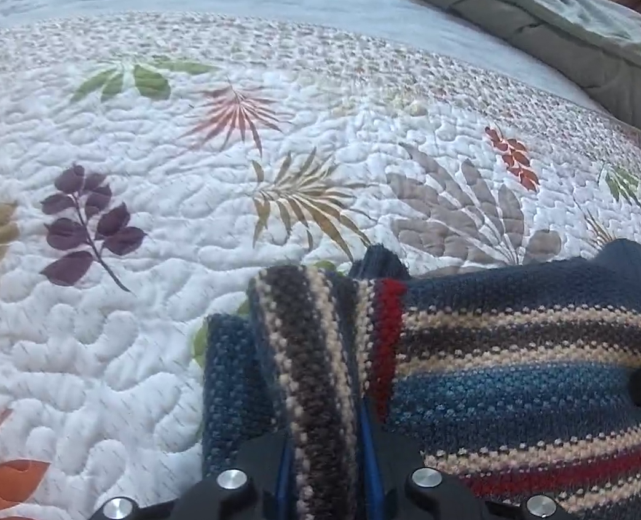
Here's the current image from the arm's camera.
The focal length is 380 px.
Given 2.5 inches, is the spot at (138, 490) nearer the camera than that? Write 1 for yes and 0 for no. 0
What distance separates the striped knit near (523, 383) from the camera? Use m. 0.120
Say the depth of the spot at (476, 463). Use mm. 105
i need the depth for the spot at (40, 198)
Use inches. 7.5
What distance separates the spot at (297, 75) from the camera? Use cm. 34.4
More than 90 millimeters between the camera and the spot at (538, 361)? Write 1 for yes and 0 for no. 1
